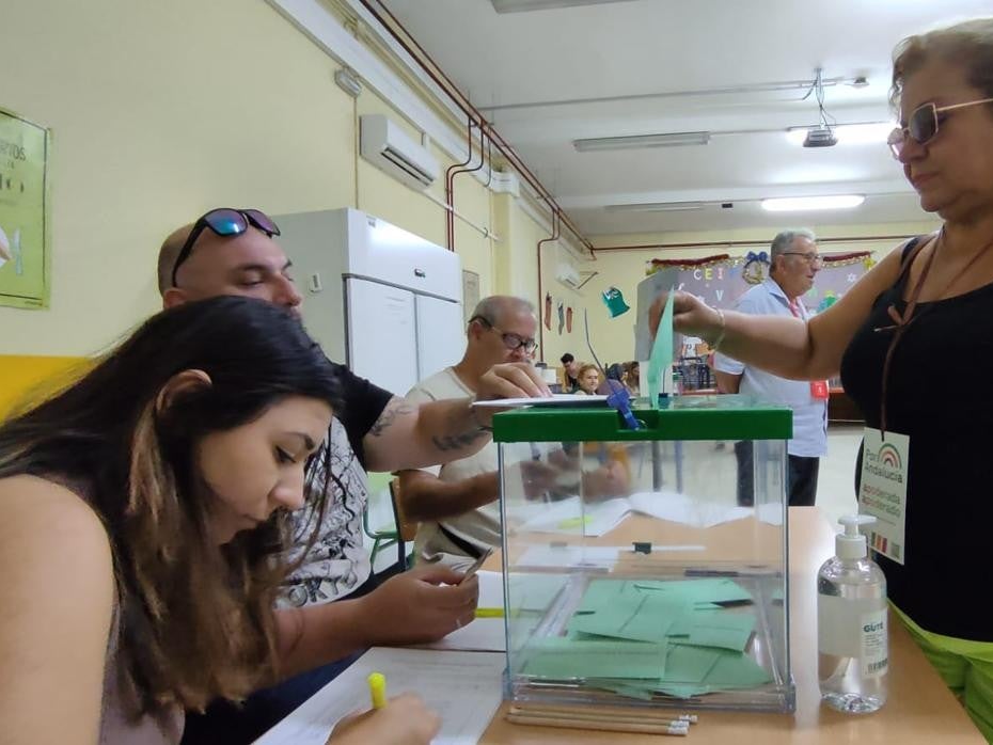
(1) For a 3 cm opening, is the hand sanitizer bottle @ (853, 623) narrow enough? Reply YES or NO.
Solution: NO.
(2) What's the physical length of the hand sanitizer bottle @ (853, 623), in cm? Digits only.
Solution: 19
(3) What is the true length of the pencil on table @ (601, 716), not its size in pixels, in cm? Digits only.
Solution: 18
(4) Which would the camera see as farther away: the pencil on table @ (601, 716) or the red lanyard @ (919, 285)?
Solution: red lanyard
